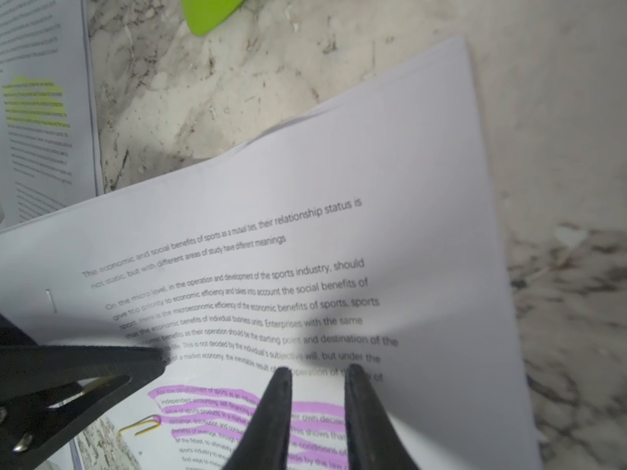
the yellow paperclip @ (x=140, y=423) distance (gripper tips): 0.17 metres
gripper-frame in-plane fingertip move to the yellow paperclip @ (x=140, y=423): 0.12 metres to the left; 0.11 metres down
